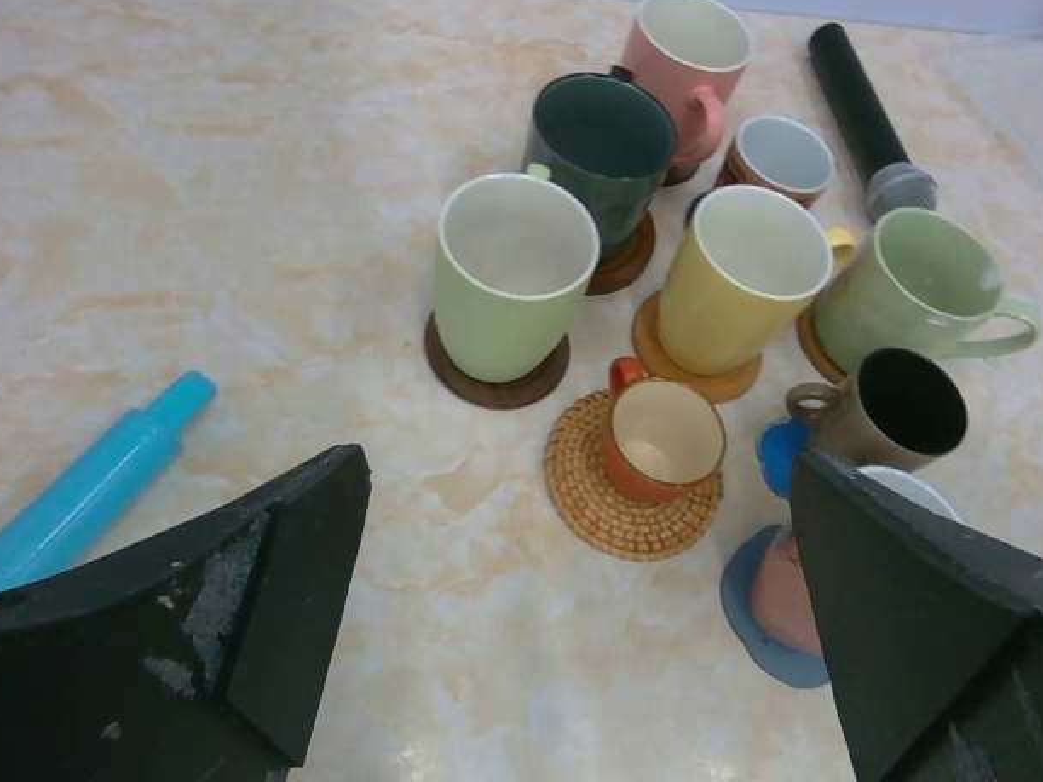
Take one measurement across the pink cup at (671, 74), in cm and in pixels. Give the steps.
Physical size: about 7.6 cm
Edge pixels: (622, 58), (729, 94)
Size in pixels = sqrt((729 - 622)^2 + (94 - 58)^2) = 113 px
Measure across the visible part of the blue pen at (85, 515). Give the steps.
Physical size: about 3.2 cm
Edge pixels: (54, 482), (103, 534)
Size in pixels = sqrt((103 - 54)^2 + (534 - 482)^2) = 71 px
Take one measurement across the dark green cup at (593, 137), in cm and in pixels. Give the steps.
Physical size: about 9.6 cm
Edge pixels: (550, 84), (648, 204)
Size in pixels = sqrt((648 - 550)^2 + (204 - 84)^2) = 155 px
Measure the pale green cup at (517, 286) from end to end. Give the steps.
Physical size: about 11.2 cm
Edge pixels: (517, 174), (517, 379)
Size in pixels = 379 - 174 = 205 px
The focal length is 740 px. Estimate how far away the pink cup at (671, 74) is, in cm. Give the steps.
Depth = focal length * physical size / size in pixels = 740 * 7.6 / 113 = 49.8 cm
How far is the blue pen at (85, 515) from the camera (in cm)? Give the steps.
Depth = focal length * physical size / size in pixels = 740 * 3.2 / 71 = 33.4 cm
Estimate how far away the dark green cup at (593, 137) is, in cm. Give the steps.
Depth = focal length * physical size / size in pixels = 740 * 9.6 / 155 = 45.8 cm
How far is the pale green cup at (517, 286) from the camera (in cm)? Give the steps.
Depth = focal length * physical size / size in pixels = 740 * 11.2 / 205 = 40.4 cm
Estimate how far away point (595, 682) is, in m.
0.37
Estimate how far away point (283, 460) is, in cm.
39.4
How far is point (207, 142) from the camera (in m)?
0.49
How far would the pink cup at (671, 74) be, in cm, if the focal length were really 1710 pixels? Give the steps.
Depth = focal length * physical size / size in pixels = 1710 * 7.6 / 113 = 115.0 cm
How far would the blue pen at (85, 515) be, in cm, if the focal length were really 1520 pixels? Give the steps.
Depth = focal length * physical size / size in pixels = 1520 * 3.2 / 71 = 68.5 cm
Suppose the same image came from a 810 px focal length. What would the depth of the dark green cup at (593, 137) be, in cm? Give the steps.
Depth = focal length * physical size / size in pixels = 810 * 9.6 / 155 = 50.2 cm
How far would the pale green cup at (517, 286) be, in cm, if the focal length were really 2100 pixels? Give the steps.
Depth = focal length * physical size / size in pixels = 2100 * 11.2 / 205 = 114.7 cm
